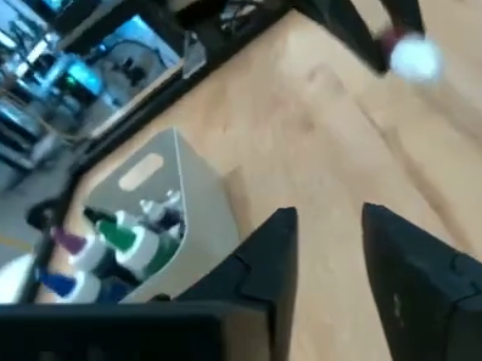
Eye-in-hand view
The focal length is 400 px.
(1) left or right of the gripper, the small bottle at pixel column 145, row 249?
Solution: Left!
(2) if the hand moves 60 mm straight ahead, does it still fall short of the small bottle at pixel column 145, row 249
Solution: Yes.
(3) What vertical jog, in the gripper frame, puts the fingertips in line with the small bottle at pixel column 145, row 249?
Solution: 98 mm down.
